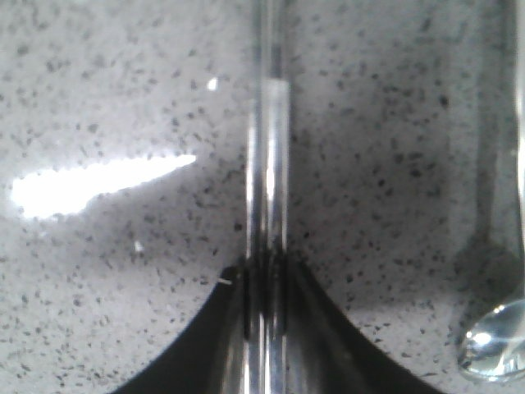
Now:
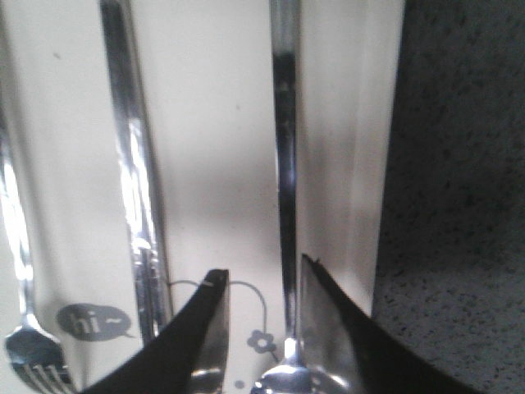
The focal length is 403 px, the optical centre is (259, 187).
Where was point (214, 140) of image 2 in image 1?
out of view
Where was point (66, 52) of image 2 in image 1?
out of view
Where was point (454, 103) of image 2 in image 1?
out of view
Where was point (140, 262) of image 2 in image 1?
out of view
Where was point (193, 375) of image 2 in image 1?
on the gripper
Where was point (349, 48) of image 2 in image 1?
out of view
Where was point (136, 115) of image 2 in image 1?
out of view
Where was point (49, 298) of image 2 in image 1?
out of view
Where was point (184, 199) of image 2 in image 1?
out of view
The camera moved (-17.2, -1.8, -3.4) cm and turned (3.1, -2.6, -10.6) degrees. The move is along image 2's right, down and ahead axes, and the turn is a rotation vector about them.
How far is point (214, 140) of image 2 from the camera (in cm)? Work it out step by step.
Match in image 1: out of view, so can't triangulate
Depth ≈ 14.7 cm
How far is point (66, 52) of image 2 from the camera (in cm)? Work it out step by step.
Match in image 1: out of view, so can't triangulate
Depth ≈ 14.1 cm
